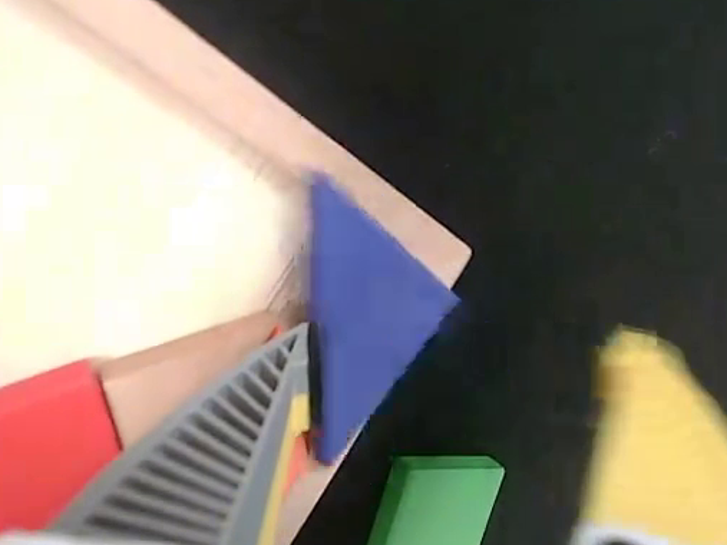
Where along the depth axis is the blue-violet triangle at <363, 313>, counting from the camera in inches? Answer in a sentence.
The blue-violet triangle at <363, 313> lies at roughly 5.6 inches from the camera.

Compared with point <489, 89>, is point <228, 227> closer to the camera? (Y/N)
Y.

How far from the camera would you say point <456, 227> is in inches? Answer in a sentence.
The estimated depth of point <456, 227> from the camera is 6.9 inches.

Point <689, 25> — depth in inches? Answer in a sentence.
From the viewpoint of this photo, point <689, 25> is 8.1 inches away.

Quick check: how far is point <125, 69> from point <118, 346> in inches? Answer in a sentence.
Measured in 3D, the distance from point <125, 69> to point <118, 346> is 2.1 inches.

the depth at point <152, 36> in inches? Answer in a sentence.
The range from the camera to point <152, 36> is 4.6 inches.

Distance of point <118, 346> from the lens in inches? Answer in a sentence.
Relative to the camera, point <118, 346> sits at a depth of 5.2 inches.

